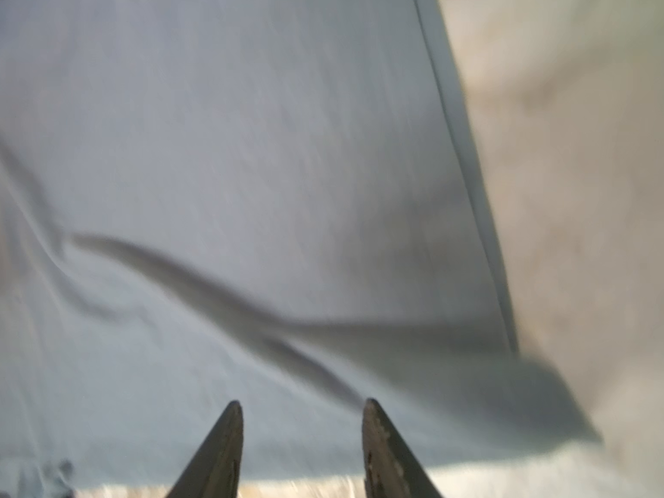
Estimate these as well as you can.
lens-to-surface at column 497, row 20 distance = 138mm
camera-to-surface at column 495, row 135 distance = 138mm
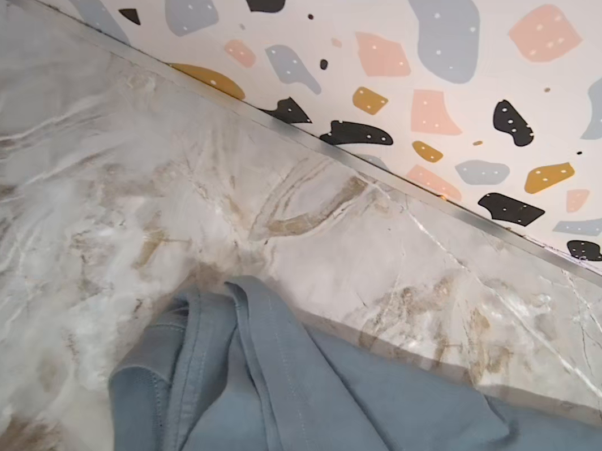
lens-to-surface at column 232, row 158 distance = 258mm
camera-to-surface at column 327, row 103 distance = 276mm
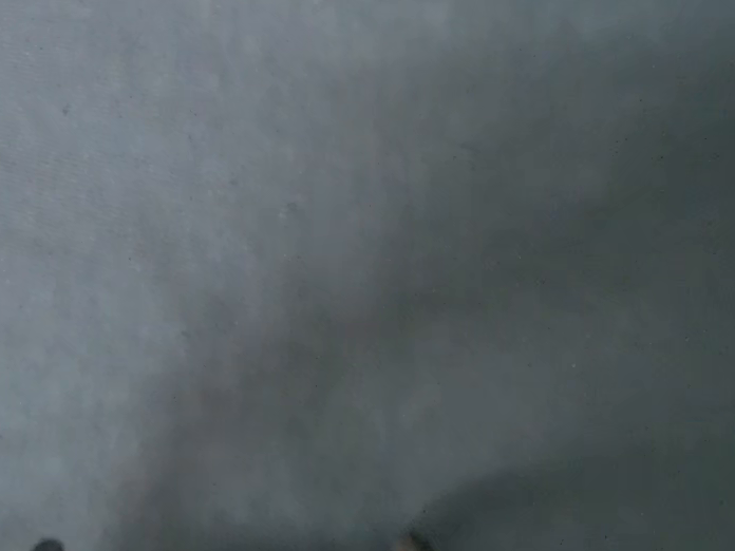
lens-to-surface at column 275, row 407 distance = 111mm
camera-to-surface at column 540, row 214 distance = 103mm
